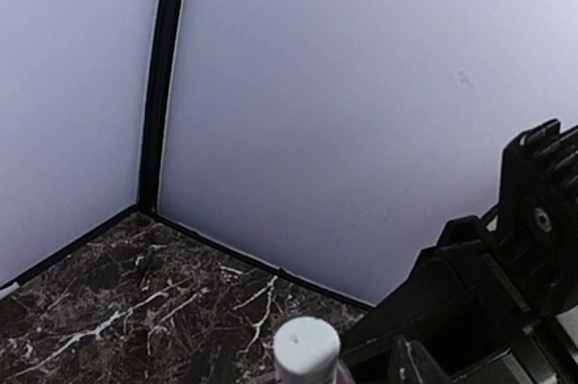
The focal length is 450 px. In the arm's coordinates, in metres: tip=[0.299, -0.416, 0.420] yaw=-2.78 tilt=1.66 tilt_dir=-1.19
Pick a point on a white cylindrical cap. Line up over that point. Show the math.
White cylindrical cap: at (306, 343)
Going straight down, the gripper lands at: (313, 365)
Gap right in the image ≈ -0.002 m
Gap up in the image ≈ 0.005 m
Image right, in the arm's axes = (cos(yaw), sin(yaw)) = (cos(-2.78), sin(-2.78)) = (-0.935, -0.354)
Image up, in the arm's axes = (-sin(yaw), cos(yaw)) = (0.354, -0.935)
Move = gap right × image right + gap up × image up = -0.002 × (-0.935, -0.354) + 0.005 × (0.354, -0.935) = (0.004, -0.004) m
Target = tip + move = (0.299, -0.416) + (0.004, -0.004) = (0.303, -0.420) m
Distance to move = √(0.004² + (-0.004)²) = 0.006 m
Lined up before the move (within 0.02 m)? 0.006 < 0.02, so yes
